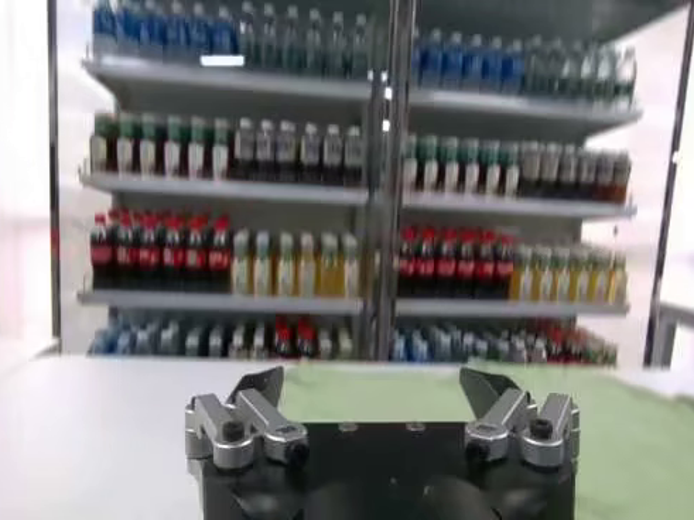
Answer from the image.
I need the actual distance from the point at (461, 151) to the point at (249, 168), not the on-screen one. I need it in millimeters. A rough figure will do. Leave out the unit. -> 508
Which is at less depth: the point at (461, 151) or the point at (153, 488)? -> point at (153, 488)
Does the gap between the lens and the point at (693, 161) exceed 4100 mm? -> No.
Estimate the camera's range to the point at (185, 178). I need it in millimeters. A rough figure will do. Leave out the unit. -> 1066
How far is the point at (289, 190) from me, looking through this camera? I need it in millimeters. A rough figure will do. Leave out the unit. -> 1064
The point at (289, 190) to the point at (693, 161), how far? I need it in millimeters. A rough figure will do. Leave out the unit. -> 2134
Assess if the point at (93, 108) is at a larger distance from the camera than the point at (249, 168). -> Yes.
